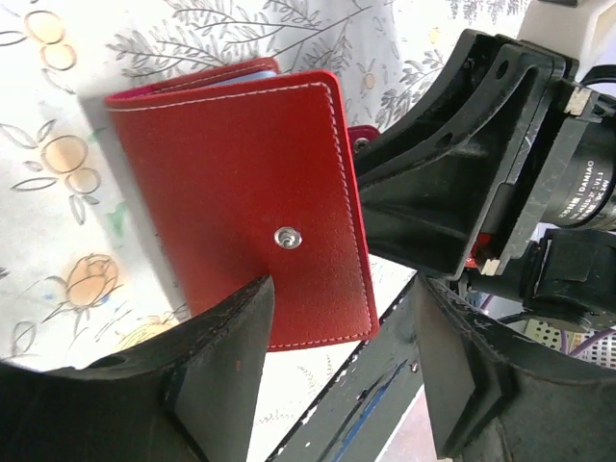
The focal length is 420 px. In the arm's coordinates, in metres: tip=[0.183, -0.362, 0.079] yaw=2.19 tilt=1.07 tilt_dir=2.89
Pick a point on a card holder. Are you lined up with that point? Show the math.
Card holder: at (236, 144)
Going straight down, the gripper lands at: (344, 287)
Offset right in the image ≈ -0.026 m
Offset up in the image ≈ 0.051 m
Image right, in the arm's axes = (cos(yaw), sin(yaw)) = (cos(2.19), sin(2.19)) = (-0.580, 0.814)
Image up, in the arm's axes = (-sin(yaw), cos(yaw)) = (-0.814, -0.580)
Move = offset right × image right + offset up × image up = -0.026 × (-0.580, 0.814) + 0.051 × (-0.814, -0.580) = (-0.026, -0.051) m
Target = tip + move = (0.183, -0.362) + (-0.026, -0.051) = (0.157, -0.413) m
Distance to move = √((-0.026)² + (-0.051)²) = 0.057 m
Lined up (within 0.02 m)? 0.057 ≥ 0.02, so no
